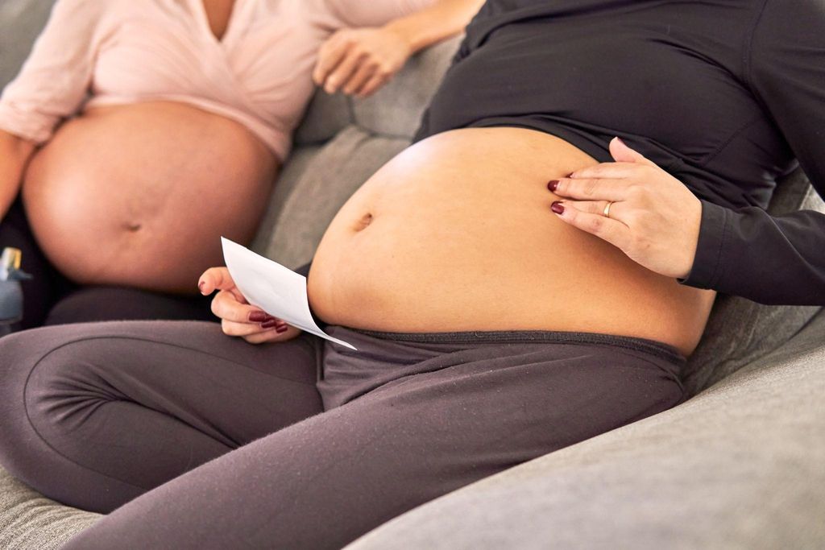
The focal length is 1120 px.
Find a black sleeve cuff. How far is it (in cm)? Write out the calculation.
Position in the image: (709, 247)
Edges: (700, 287), (719, 205)
Size in the image = √((719 − 700)² + (287 − 205)²) = 84 px
Actual size ≈ 7.8 cm
Distance from the camera = focal length × actual size ÷ size in the image = 1120 × 7.8 ÷ 84 = 104.0 cm
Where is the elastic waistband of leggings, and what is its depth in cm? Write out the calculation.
Position in the image: (532, 337)
Edges: (346, 328), (686, 359)
Size in the image = √((686 − 346)² + (359 − 328)²) = 341 px
Actual size ≈ 33.4 cm
Distance from the camera = focal length × actual size ÷ size in the image = 1120 × 33.4 ÷ 341 = 109.7 cm
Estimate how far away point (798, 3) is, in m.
1.106
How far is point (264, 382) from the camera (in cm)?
121.1
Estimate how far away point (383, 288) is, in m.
1.138
